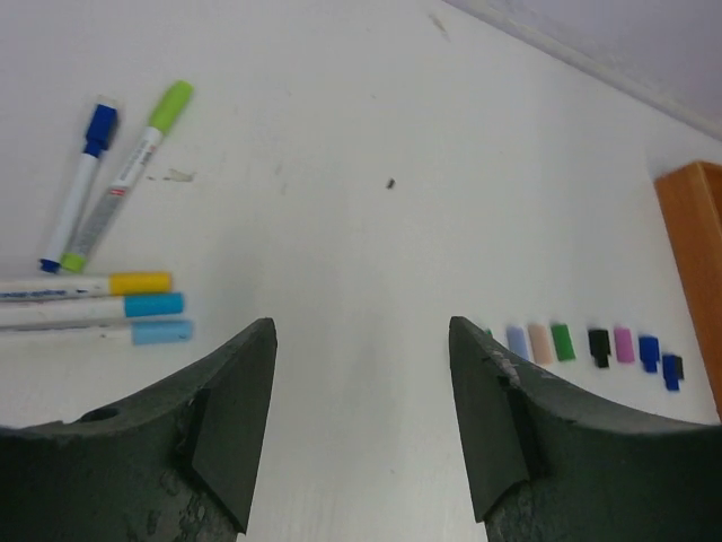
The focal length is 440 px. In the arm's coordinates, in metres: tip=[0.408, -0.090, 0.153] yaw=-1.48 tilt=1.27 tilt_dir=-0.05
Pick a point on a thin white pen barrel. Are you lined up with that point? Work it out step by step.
Thin white pen barrel: pixel (69, 219)
Going straight down, the gripper lands at: (275, 375)
Error right in the image ≈ -0.122 m
Error up in the image ≈ 0.079 m
Image right, in the arm's axes = (cos(yaw), sin(yaw)) = (cos(-1.48), sin(-1.48)) = (0.091, -0.996)
Image up, in the arm's axes = (-sin(yaw), cos(yaw)) = (0.996, 0.091)
Move = error right * image right + error up * image up = -0.122 * (0.091, -0.996) + 0.079 * (0.996, 0.091) = (0.068, 0.129) m
New position = tip + move = (0.408, -0.090) + (0.068, 0.129) = (0.476, 0.039) m
Length of the move = sqrt(0.068^2 + 0.129^2) = 0.146 m
Lined up (within 0.02 m)? 0.146 >= 0.02, so no
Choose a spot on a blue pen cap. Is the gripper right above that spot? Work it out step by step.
Blue pen cap: pixel (161, 304)
Going straight down, the gripper lands at: (275, 375)
Error right in the image ≈ -0.068 m
Error up in the image ≈ 0.035 m
Image right, in the arm's axes = (cos(yaw), sin(yaw)) = (cos(-1.48), sin(-1.48)) = (0.091, -0.996)
Image up, in the arm's axes = (-sin(yaw), cos(yaw)) = (0.996, 0.091)
Move = error right * image right + error up * image up = -0.068 * (0.091, -0.996) + 0.035 * (0.996, 0.091) = (0.029, 0.071) m
New position = tip + move = (0.408, -0.090) + (0.029, 0.071) = (0.437, -0.019) m
Length of the move = sqrt(0.029^2 + 0.071^2) = 0.077 m
Lined up (within 0.02 m)? 0.077 >= 0.02, so no
